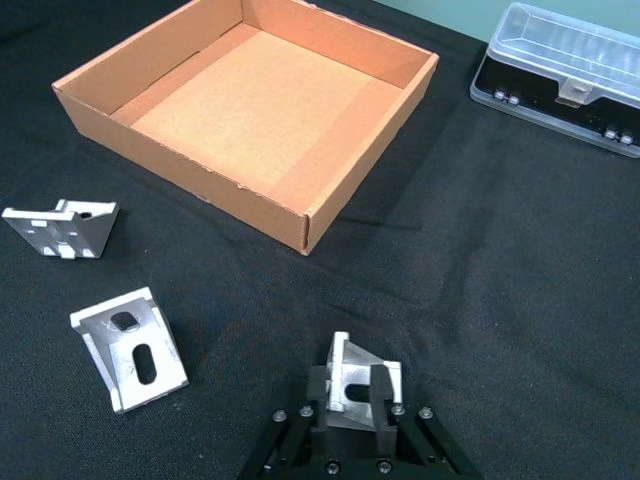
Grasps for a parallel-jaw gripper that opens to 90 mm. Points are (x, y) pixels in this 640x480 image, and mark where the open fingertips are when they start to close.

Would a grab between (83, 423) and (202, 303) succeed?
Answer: Yes

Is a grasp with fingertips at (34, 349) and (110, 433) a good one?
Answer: No

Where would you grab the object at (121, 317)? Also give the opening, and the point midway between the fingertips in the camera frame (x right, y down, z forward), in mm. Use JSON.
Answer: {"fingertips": [[77, 379], [195, 331]], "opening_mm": 58, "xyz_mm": [-90, 57, 196]}

